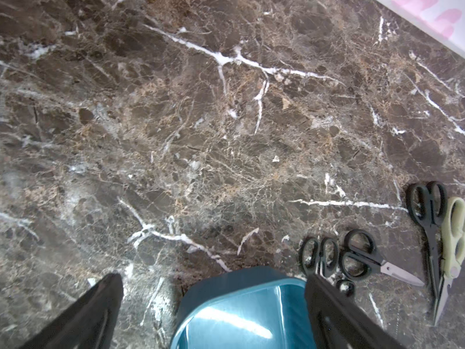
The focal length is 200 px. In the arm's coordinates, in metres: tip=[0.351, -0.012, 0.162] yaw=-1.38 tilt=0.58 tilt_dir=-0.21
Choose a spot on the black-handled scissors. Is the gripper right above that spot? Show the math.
Black-handled scissors: pixel (430, 220)
Going straight down, the gripper lands at: (183, 225)
Gap right in the image ≈ 0.384 m
Gap up in the image ≈ -0.008 m (as if seen from straight overhead; perspective puts the point's pixel above the landing spot)
Image right, in the arm's axes = (cos(yaw), sin(yaw)) = (cos(-1.38), sin(-1.38)) = (0.190, -0.982)
Image up, in the arm's axes = (-sin(yaw), cos(yaw)) = (0.982, 0.190)
Move = gap right × image right + gap up × image up = 0.384 × (0.190, -0.982) + (-0.008) × (0.982, 0.190) = (0.065, -0.379) m
Goal = tip + move = (0.351, -0.012) + (0.065, -0.379) = (0.416, -0.391) m
Length of the move = √(0.065² + (-0.379)²) = 0.385 m
Lined up (within 0.02 m)? 0.385 ≥ 0.02, so no
